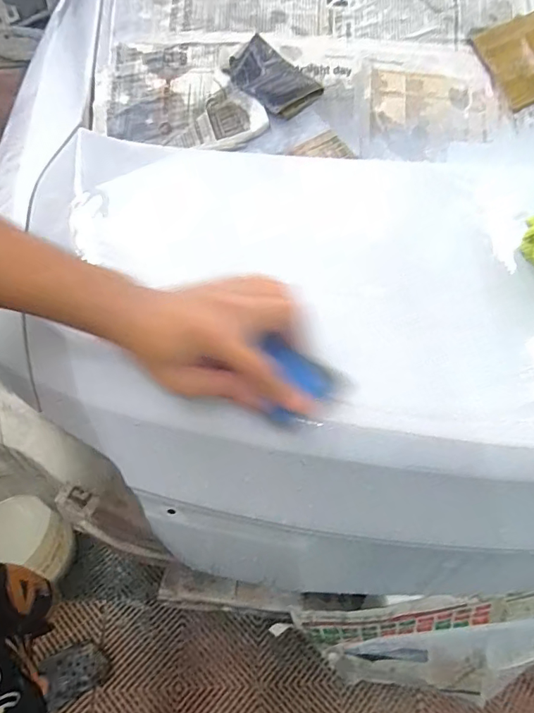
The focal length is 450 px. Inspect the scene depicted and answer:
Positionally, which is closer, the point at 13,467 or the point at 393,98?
the point at 393,98

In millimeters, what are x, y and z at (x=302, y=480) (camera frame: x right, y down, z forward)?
(30, 106, 377)

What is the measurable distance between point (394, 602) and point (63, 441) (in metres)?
0.525

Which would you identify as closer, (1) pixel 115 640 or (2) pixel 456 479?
(2) pixel 456 479

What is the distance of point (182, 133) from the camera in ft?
1.804

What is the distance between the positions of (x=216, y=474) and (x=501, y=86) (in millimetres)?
570

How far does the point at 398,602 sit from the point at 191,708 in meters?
0.721

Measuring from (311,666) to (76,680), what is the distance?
565 mm

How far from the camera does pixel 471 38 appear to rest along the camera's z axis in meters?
0.584

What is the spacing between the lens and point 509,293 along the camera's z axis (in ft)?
1.461

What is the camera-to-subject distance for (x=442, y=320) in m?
0.425

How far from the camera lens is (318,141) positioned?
55.0 cm

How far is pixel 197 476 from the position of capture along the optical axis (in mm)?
398

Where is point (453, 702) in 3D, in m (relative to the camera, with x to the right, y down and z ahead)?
(0.454, 0.847, 1.074)

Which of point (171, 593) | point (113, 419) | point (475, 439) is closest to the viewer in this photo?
point (475, 439)

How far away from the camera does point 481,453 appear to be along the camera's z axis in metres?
0.350

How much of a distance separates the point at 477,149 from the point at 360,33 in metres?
0.207

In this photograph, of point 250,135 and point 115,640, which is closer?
point 250,135

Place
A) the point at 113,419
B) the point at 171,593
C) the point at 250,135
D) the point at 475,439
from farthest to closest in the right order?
the point at 171,593, the point at 250,135, the point at 113,419, the point at 475,439

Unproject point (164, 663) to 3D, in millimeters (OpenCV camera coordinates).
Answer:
(-257, 773, 1090)

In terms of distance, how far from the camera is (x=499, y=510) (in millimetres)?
380

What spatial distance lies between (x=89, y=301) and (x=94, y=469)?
0.361 metres

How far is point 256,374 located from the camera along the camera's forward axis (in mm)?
325
